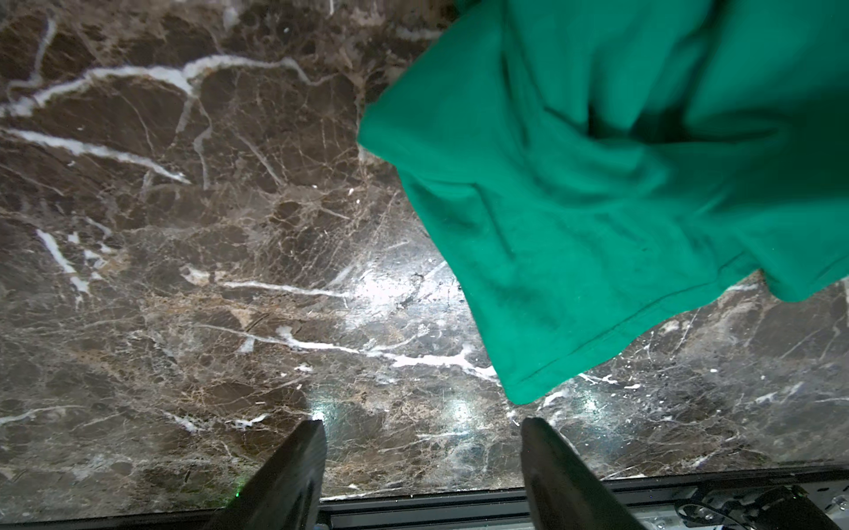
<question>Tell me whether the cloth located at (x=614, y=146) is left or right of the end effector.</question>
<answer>Right.</answer>
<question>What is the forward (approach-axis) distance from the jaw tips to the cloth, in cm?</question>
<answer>10.2 centimeters.</answer>
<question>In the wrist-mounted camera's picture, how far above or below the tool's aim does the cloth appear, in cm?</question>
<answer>Up: 7.0 centimeters.</answer>
